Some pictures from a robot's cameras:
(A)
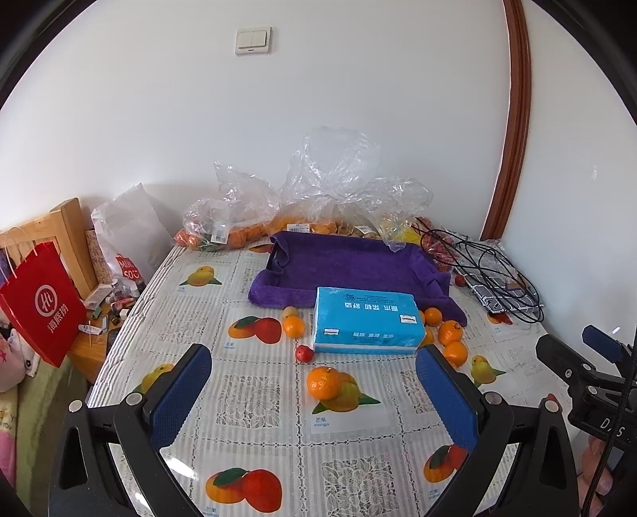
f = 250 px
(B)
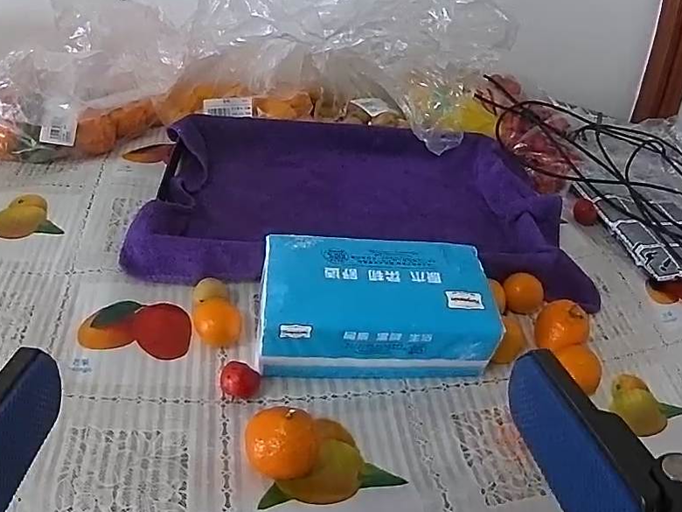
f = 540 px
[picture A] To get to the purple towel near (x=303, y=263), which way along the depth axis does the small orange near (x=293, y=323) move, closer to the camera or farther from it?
farther

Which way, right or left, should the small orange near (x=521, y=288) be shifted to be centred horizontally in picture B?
left

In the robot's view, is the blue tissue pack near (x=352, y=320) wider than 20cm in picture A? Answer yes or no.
no

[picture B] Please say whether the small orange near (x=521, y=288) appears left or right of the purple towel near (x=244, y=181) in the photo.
right

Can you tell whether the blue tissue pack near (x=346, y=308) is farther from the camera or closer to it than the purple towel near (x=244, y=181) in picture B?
closer

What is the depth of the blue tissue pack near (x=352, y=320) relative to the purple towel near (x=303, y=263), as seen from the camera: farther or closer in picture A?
closer

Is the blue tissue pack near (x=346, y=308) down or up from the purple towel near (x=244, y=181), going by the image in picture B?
down

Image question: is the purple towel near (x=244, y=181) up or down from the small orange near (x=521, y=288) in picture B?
up

